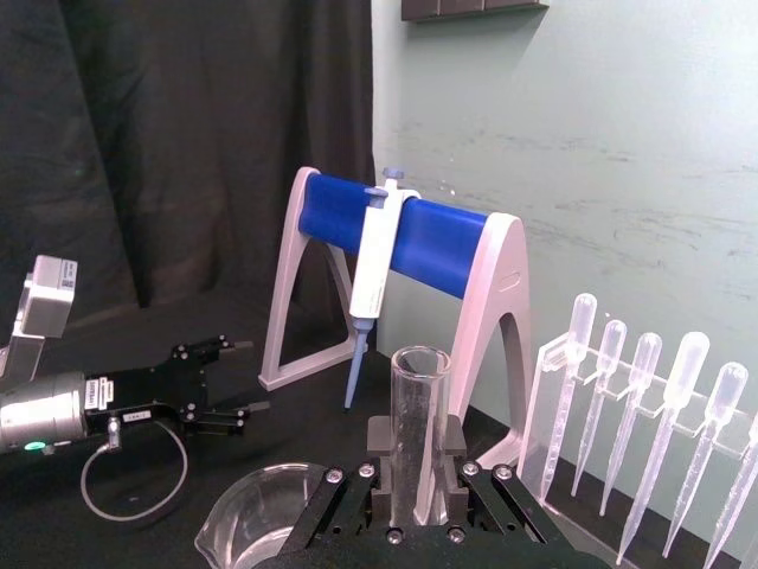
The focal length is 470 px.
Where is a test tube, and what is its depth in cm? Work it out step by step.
Pixel: (415, 415)
Edge pixels: (391, 436), (444, 436)
Span in pixels = 444 − 391 = 53 px
Physical span ≈ 1.6 cm
Depth = focal length × physical span / span in pixels = 470 × 1.6 / 53 = 14.2 cm
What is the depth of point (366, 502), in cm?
13.3
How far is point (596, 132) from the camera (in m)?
0.666
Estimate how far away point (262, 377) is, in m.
0.613
